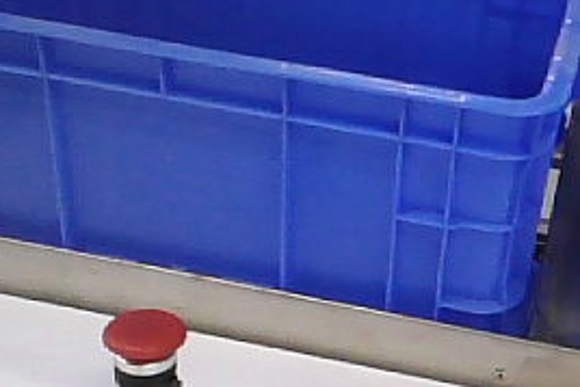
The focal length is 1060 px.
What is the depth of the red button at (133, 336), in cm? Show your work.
Actual span ~ 3.8 cm
Endpoints: (102, 336), (187, 336)
Span in pixels = 187 - 102 = 85 px
Depth = focal length * actual span / span in pixels = 1060 * 3.8 / 85 = 47.4 cm
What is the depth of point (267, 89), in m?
0.557
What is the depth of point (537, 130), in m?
0.534
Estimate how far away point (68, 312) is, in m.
0.642
